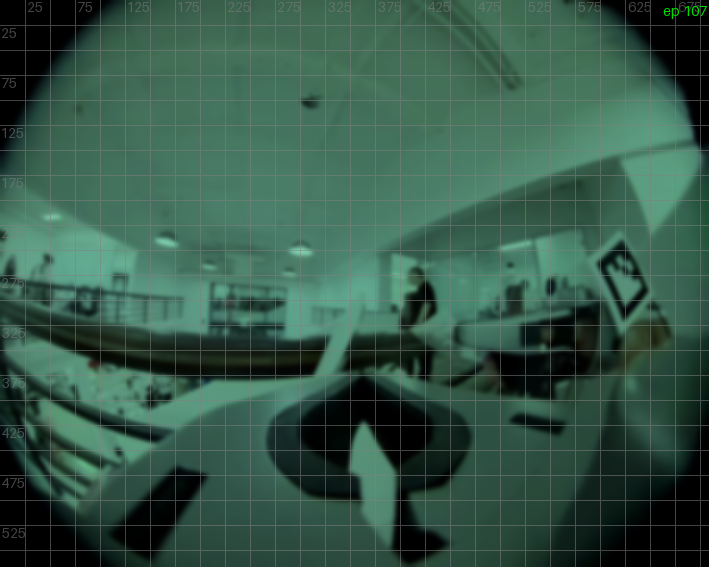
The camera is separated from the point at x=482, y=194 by one hundred thirty-five centimetres.
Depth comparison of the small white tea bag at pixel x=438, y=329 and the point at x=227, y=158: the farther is the point at x=227, y=158.
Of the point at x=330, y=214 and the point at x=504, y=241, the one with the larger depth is the point at x=330, y=214.
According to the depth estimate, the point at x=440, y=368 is two hundred seventy-three centimetres from the camera.
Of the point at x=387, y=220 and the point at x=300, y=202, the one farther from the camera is the point at x=300, y=202.
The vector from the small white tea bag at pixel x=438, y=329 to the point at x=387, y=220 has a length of two hundred ninety centimetres.
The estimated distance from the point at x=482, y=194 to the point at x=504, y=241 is two hundred eight centimetres.
